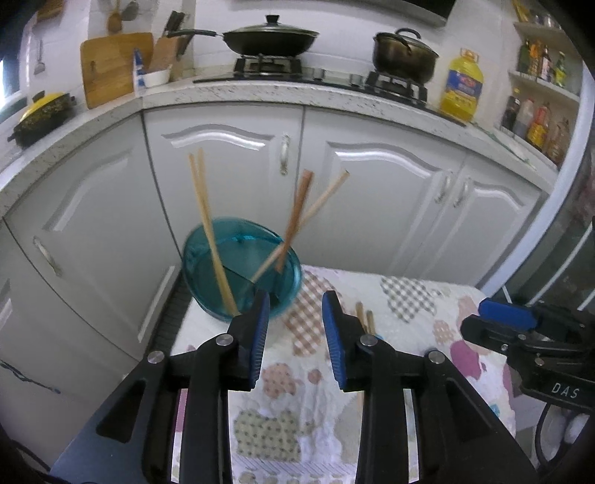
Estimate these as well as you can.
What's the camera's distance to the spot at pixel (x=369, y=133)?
47.5 centimeters.
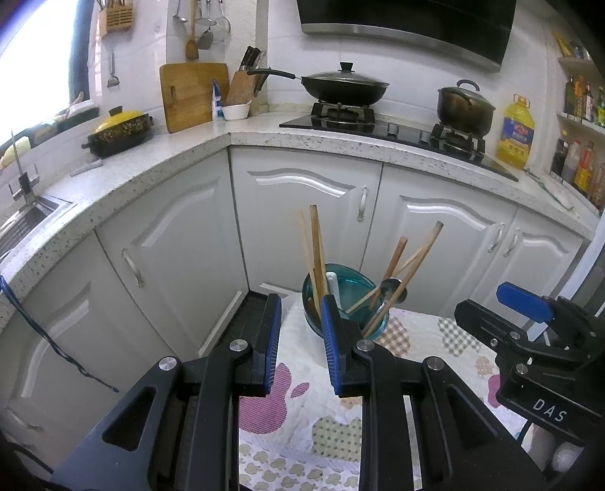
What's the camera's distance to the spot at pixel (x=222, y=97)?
83.9 centimeters.
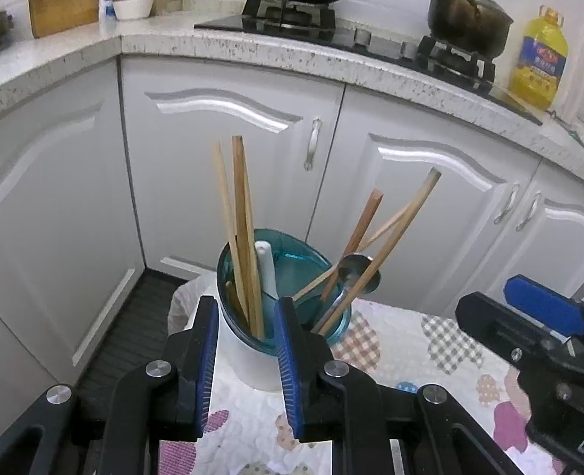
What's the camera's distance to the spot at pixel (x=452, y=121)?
52.5 centimeters.
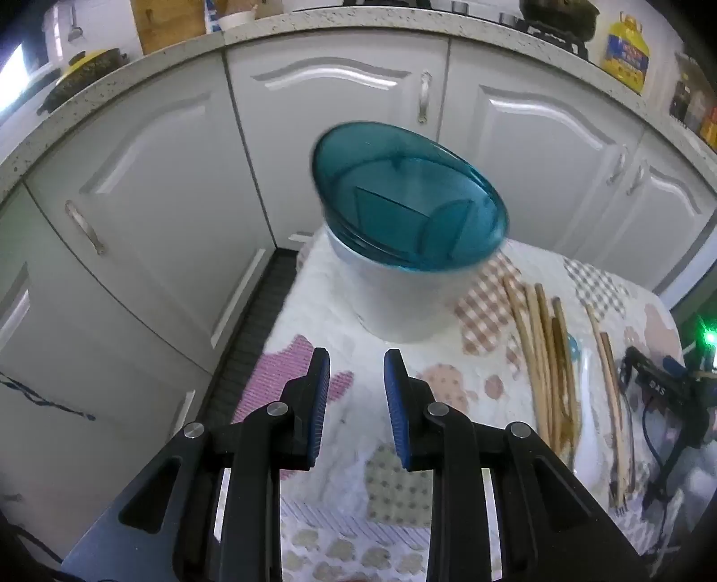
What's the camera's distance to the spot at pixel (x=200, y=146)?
44.2 centimeters.
